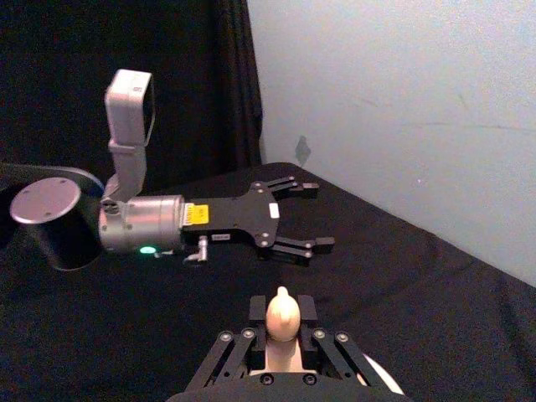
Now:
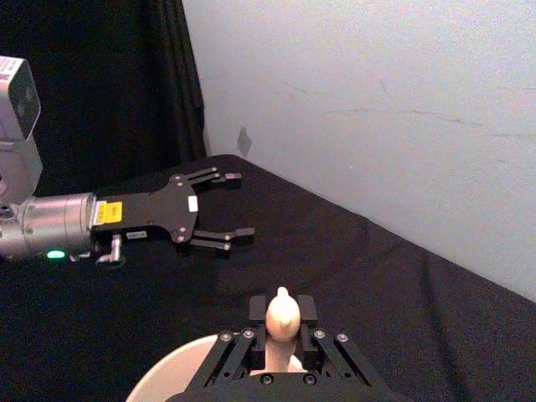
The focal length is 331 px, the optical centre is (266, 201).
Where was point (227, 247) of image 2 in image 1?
[308, 255]
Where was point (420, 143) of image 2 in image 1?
[501, 160]
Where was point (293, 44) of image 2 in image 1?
[364, 57]
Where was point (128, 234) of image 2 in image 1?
[213, 236]
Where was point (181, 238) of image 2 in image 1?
[264, 243]
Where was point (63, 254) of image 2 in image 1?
[154, 250]
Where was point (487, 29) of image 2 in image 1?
out of view
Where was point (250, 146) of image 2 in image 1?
[309, 156]
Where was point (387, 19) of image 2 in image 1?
[471, 33]
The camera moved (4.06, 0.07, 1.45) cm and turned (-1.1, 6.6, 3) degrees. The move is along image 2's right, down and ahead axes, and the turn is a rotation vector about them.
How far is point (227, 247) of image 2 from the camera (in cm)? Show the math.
Match in image 1: (308, 255)
Lens distortion: small
Without the rotation = (308, 255) rotated by (1.1, -6.6, -3) degrees = (272, 247)
Disparity in x = 272 - 227 = 45 px
Pixels from centre = 272 - 266 = 6 px
Depth = (focal length × move right - pixels from centre × move ahead) / disparity = (331 × 4.06 - 6 × 1.45) / 45 = (1343.86 - 8.7) / 45 = 1335.16 / 45 = 29.7 cm
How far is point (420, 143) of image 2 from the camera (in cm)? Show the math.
Match in image 1: (501, 160)
Lens distortion: small
Without the rotation = (501, 160) rotated by (1.1, -6.6, -3) degrees = (446, 146)
Disparity in x = 446 - 420 = 26 px
Pixels from centre = 446 - 266 = 180 px
Depth = (focal length × move right - pixels from centre × move ahead) / disparity = (331 × 4.06 - 180 × 1.45) / 26 = (1343.86 - 261) / 26 = 1082.86 / 26 = 41.6 cm
